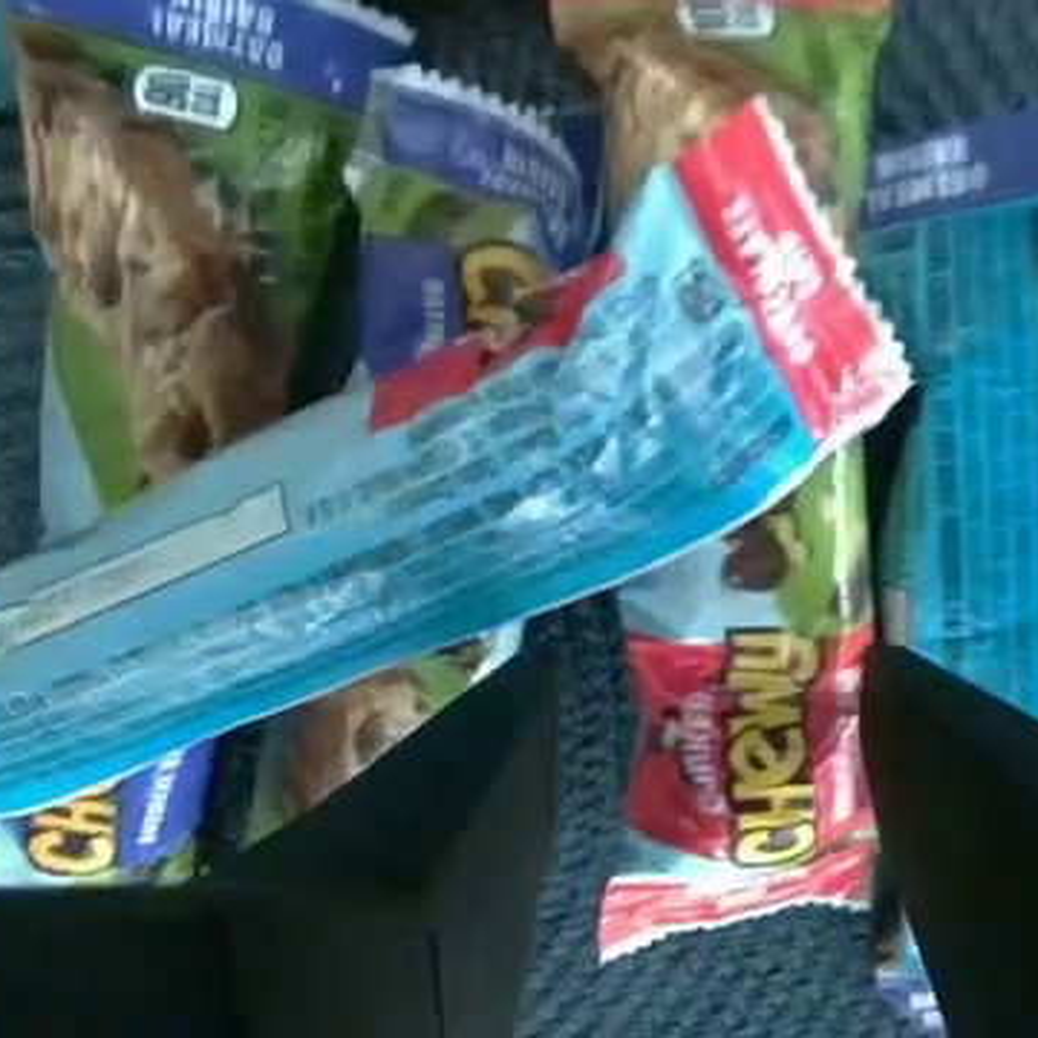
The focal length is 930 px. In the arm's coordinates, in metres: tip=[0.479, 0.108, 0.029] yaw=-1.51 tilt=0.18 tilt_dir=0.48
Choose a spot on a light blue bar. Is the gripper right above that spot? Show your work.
Light blue bar: pixel (347, 549)
Going straight down, the gripper lands at: (711, 681)
Gap right in the picture ≈ -0.035 m
Gap up in the picture ≈ 0.020 m
Picture right, in the arm's axes = (cos(yaw), sin(yaw)) = (cos(-1.51), sin(-1.51)) = (0.061, -0.998)
Picture up, in the arm's axes = (-sin(yaw), cos(yaw)) = (0.998, 0.061)
Move = gap right × picture right + gap up × picture up = -0.035 × (0.061, -0.998) + 0.020 × (0.998, 0.061) = (0.018, 0.036) m
New position = tip + move = (0.479, 0.108) + (0.018, 0.036) = (0.497, 0.144) m
Distance to move = √(0.018² + 0.036²) = 0.040 m
Lined up (within 0.02 m)? 0.040 ≥ 0.02, so no
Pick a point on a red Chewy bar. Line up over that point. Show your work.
Red Chewy bar: pixel (736, 733)
Going straight down, the gripper lands at: (711, 681)
Gap right in the picture ≈ 0.003 m
Gap up in the picture ≈ -0.004 m
Picture right, in the arm's axes = (cos(yaw), sin(yaw)) = (cos(-1.51), sin(-1.51)) = (0.061, -0.998)
Picture up, in the arm's axes = (-sin(yaw), cos(yaw)) = (0.998, 0.061)
Move = gap right × picture right + gap up × picture up = 0.003 × (0.061, -0.998) + (-0.004) × (0.998, 0.061) = (-0.004, -0.003) m
New position = tip + move = (0.479, 0.108) + (-0.004, -0.003) = (0.475, 0.105) m
Distance to move = √((-0.004)² + (-0.003)²) = 0.005 m
Lined up already (within 0.02 m)? 0.005 < 0.02, so yes
